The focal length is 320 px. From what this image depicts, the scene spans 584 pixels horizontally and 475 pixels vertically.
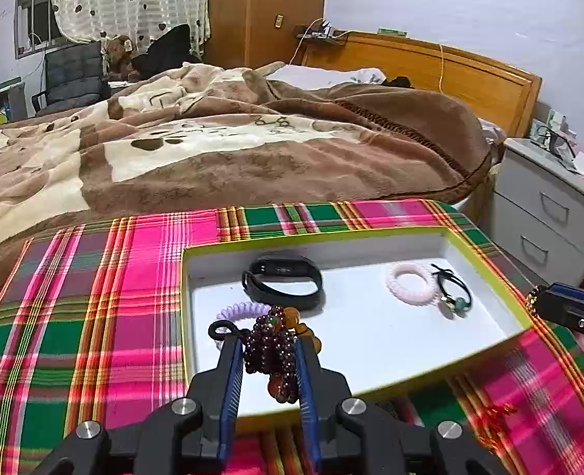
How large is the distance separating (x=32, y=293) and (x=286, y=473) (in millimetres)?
273

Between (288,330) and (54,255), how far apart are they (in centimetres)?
29.5

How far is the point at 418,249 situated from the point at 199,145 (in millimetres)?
547

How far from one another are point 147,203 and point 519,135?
1267 mm

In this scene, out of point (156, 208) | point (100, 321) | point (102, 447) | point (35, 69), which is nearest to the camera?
point (102, 447)

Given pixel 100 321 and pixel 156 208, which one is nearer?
pixel 100 321

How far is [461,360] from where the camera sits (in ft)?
0.609

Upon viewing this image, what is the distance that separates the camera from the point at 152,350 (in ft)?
0.673

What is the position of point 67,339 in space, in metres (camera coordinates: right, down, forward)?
(-0.178, 0.078, 0.196)

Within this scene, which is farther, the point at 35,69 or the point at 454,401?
the point at 35,69

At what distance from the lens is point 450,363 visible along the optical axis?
7.11 inches

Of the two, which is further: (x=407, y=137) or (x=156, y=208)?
(x=407, y=137)

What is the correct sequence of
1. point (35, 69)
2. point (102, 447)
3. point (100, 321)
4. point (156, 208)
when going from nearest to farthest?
1. point (102, 447)
2. point (100, 321)
3. point (156, 208)
4. point (35, 69)

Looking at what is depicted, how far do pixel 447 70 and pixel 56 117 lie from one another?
1.721 meters

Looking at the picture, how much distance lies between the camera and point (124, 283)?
0.839 ft

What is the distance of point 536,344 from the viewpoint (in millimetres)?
235

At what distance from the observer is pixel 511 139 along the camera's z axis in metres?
0.734

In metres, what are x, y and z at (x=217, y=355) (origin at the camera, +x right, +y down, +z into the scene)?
(-0.052, 0.083, 0.208)

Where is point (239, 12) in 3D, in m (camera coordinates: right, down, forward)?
(-0.304, -1.453, 1.636)

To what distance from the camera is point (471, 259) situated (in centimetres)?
29.7

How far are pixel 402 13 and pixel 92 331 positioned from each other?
72.44 inches

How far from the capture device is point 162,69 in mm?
1890

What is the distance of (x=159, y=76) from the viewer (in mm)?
1191
